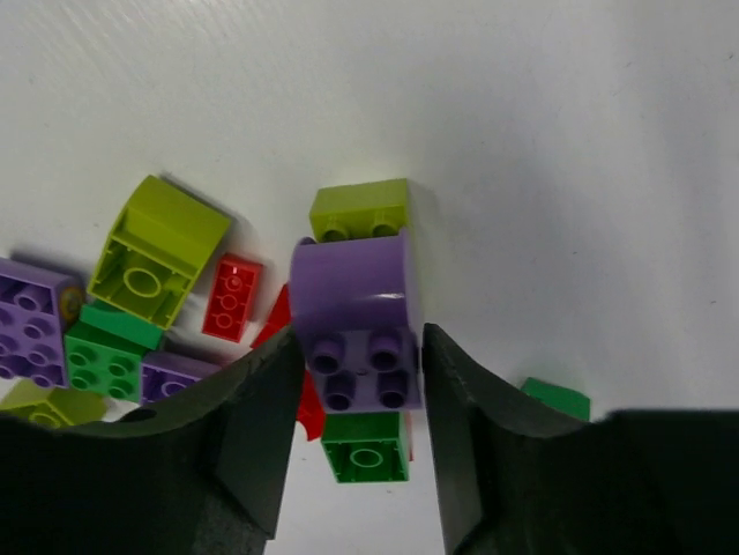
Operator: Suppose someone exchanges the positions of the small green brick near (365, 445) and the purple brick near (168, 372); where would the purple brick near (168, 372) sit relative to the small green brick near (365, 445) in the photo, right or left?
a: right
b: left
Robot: a
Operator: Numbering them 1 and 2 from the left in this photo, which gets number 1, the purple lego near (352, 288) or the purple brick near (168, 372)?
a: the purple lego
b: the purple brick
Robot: b
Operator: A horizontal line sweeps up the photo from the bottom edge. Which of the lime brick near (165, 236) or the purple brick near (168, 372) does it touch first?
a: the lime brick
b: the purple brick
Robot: b
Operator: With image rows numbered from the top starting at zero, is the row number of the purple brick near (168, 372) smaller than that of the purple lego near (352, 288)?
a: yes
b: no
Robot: b
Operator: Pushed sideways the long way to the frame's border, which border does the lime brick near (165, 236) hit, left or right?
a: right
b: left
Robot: a
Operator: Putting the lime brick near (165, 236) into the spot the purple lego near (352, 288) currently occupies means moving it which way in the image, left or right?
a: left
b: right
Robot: b
